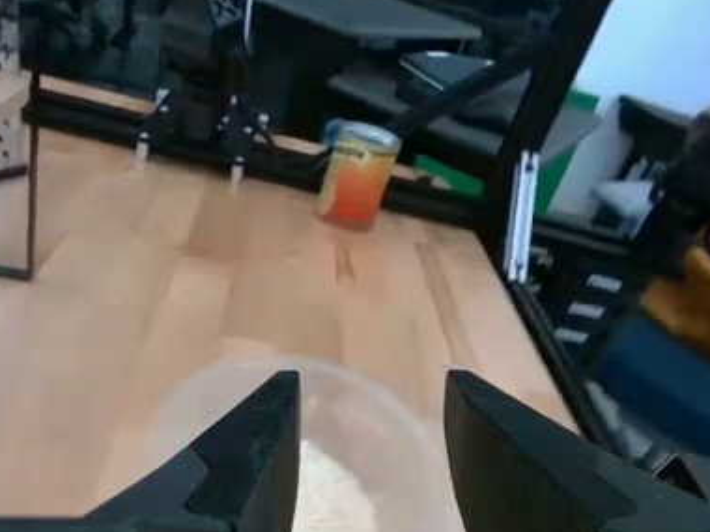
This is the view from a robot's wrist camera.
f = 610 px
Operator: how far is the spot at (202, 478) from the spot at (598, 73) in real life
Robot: Roughly 349.0 centimetres
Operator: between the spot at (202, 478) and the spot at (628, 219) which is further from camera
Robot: The spot at (628, 219)
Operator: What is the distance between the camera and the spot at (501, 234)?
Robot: Roughly 72.4 centimetres
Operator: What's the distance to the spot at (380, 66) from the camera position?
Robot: Roughly 105.1 centimetres
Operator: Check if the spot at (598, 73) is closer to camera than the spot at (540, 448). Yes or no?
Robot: No
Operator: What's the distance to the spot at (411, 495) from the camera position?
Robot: Roughly 32.3 centimetres
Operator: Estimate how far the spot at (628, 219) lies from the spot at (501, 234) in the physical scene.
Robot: Roughly 61.0 centimetres
